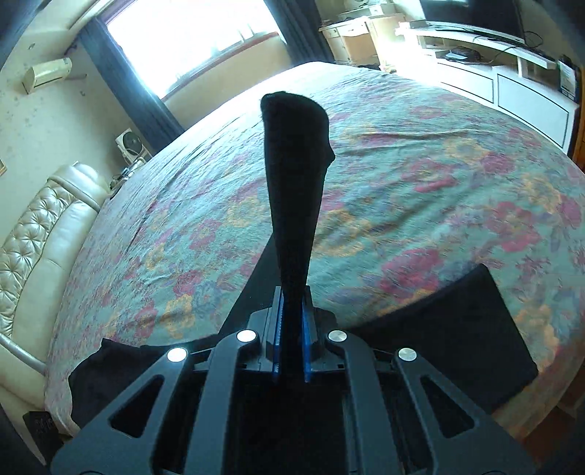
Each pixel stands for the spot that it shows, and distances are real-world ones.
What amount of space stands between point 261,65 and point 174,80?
1.211 m

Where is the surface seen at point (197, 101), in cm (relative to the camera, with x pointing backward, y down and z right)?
(-238.7, -185.2, -131.5)

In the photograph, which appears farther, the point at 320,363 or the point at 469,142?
the point at 469,142

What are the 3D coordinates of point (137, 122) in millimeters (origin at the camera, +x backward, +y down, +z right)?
(-2163, -1571, -2130)

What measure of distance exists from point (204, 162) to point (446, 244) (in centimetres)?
62.9

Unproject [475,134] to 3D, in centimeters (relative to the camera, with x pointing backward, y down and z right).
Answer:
(-23.6, -16.4, 28.0)

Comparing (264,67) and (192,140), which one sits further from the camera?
(264,67)

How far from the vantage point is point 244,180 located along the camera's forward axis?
1.333 ft

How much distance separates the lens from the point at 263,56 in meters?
2.158

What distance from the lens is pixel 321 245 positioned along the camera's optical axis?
0.241m

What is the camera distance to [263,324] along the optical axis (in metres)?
0.088

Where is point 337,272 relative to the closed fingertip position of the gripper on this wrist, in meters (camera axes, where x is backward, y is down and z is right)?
(-0.086, -0.004, 0.040)

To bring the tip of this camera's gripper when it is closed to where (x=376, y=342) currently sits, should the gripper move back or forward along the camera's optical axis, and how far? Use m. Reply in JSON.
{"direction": "forward", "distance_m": 0.035}

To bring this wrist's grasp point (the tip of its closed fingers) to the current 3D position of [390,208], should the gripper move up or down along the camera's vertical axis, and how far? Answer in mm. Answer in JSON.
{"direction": "up", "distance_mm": 71}

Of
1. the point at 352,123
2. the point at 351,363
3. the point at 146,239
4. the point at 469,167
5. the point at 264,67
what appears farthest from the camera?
the point at 264,67

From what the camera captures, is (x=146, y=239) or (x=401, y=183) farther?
(x=146, y=239)

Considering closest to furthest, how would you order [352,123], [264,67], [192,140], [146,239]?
[352,123], [146,239], [192,140], [264,67]

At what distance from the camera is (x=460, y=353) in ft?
0.409

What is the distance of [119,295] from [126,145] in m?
2.644

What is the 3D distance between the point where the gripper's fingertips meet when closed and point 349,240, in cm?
12.0

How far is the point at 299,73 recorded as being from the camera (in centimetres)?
91.3

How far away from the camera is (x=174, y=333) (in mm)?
253

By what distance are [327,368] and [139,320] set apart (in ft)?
1.235

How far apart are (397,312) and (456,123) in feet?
1.072

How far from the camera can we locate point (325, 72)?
0.753m

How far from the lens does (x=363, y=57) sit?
1795mm

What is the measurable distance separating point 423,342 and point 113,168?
117.44 inches
